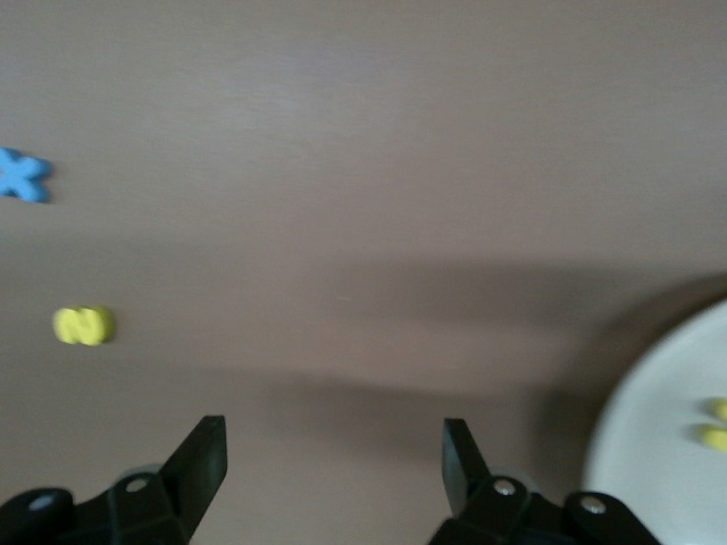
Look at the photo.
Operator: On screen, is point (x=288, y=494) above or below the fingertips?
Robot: below
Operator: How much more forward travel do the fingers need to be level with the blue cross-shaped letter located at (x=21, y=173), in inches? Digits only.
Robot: 2.7
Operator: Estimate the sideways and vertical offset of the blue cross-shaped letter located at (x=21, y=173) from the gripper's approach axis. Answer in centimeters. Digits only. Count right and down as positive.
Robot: [-16.2, -10.4]
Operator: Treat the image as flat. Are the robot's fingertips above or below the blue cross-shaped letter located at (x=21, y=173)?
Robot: below
